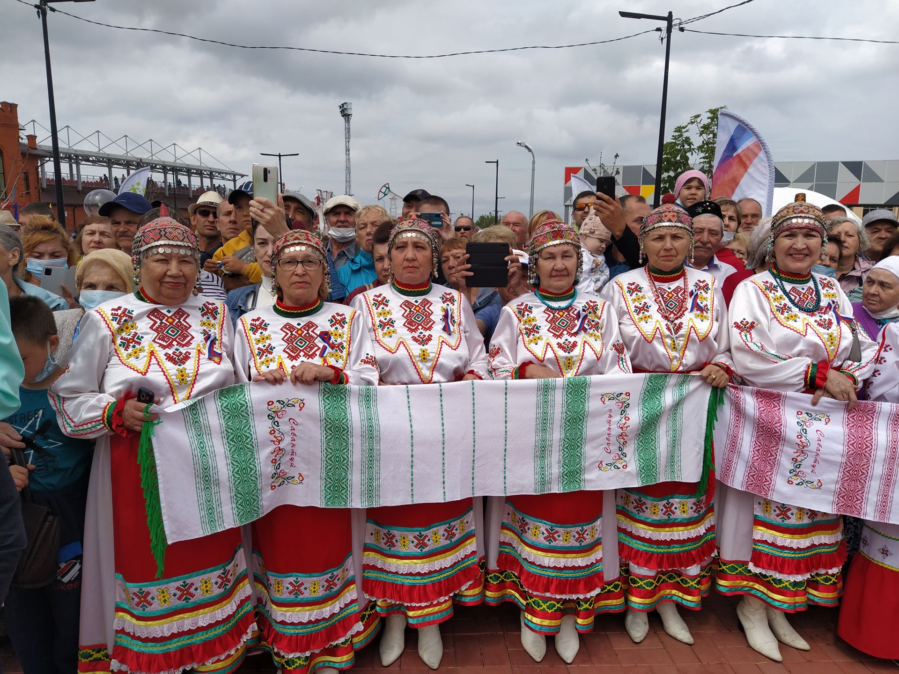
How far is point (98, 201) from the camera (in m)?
5.95
